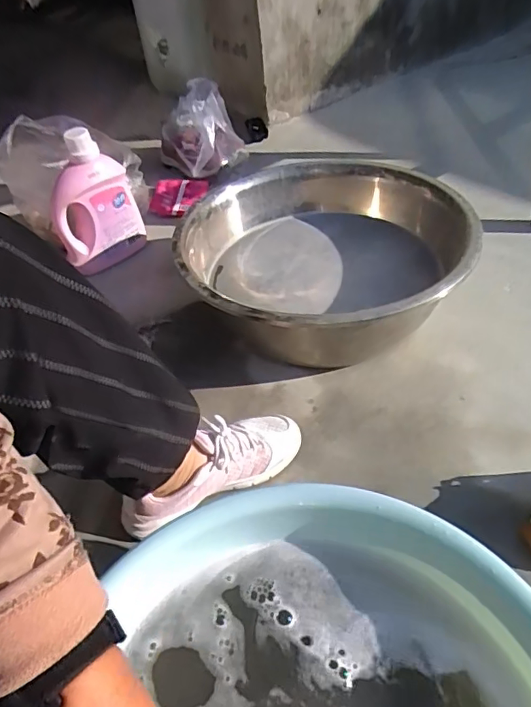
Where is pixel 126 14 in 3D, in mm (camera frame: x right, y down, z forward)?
(-587, -1436, 2178)

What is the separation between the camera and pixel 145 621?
485mm

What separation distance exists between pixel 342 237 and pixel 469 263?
318mm

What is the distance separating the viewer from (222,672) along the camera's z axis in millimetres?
456

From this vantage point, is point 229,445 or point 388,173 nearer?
point 229,445

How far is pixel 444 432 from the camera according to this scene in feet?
2.402

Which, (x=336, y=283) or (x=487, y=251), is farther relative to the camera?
(x=487, y=251)

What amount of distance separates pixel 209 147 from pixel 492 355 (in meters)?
0.859

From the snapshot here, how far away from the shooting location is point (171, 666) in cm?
46.2

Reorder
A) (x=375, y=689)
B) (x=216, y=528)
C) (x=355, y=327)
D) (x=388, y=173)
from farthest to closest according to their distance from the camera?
(x=388, y=173) → (x=355, y=327) → (x=216, y=528) → (x=375, y=689)

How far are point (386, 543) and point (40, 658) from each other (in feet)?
1.066

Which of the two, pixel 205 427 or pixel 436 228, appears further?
pixel 436 228

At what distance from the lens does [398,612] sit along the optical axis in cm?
47.7

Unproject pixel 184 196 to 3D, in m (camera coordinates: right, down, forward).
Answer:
(-0.198, -0.385, 1.263)

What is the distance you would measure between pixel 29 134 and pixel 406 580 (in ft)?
4.025

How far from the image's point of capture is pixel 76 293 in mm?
451

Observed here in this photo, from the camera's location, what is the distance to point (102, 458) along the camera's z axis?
52.5cm

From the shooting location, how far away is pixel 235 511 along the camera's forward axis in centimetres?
50.4

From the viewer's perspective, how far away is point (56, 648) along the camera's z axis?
10.93 inches

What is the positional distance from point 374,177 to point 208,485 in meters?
0.666

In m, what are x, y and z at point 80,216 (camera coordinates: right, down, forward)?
(-0.365, -0.269, 1.014)

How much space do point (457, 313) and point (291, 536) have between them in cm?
53.9

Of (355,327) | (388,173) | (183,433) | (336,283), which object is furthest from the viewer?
(388,173)
